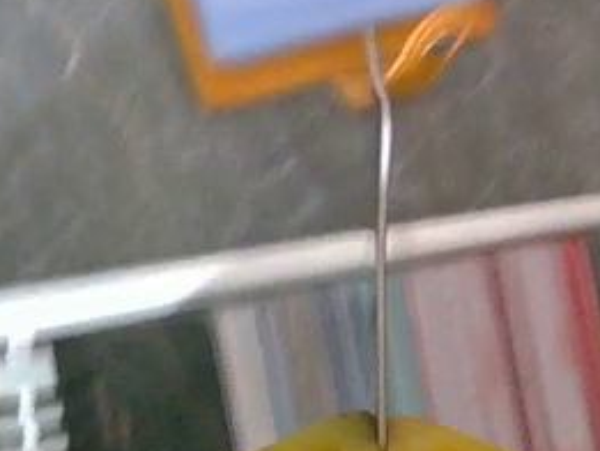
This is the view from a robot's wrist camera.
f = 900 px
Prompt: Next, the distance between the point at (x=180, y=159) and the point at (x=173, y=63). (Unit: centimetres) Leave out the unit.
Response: 2.6

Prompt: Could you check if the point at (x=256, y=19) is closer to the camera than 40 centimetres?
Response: Yep

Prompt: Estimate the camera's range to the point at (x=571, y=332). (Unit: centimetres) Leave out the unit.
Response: 23.3

